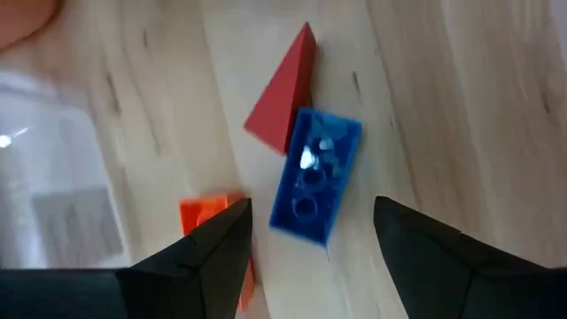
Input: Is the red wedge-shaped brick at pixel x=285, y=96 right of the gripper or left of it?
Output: left
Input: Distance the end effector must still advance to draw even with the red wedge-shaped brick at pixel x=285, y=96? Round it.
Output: 2 inches
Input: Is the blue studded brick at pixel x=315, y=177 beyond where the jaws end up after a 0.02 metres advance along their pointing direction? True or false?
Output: true
